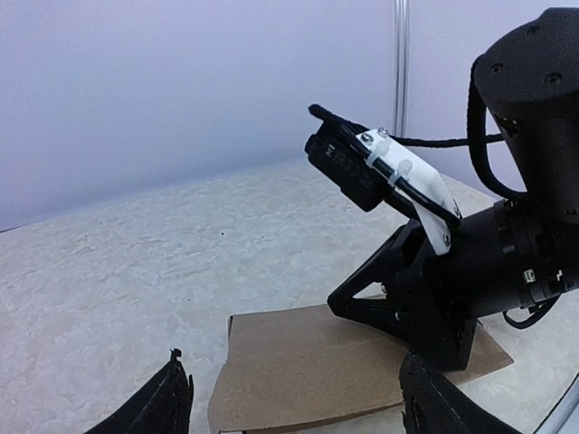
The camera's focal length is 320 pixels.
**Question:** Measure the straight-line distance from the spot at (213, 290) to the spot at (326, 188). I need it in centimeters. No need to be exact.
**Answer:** approximately 34 cm

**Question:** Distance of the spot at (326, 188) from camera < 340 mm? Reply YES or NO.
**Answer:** NO

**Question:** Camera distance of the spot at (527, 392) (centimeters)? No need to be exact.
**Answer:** approximately 21 cm

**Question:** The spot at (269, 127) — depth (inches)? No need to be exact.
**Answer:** approximately 29 in

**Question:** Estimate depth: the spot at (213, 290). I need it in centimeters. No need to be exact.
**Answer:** approximately 37 cm

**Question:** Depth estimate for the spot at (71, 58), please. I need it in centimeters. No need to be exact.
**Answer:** approximately 49 cm

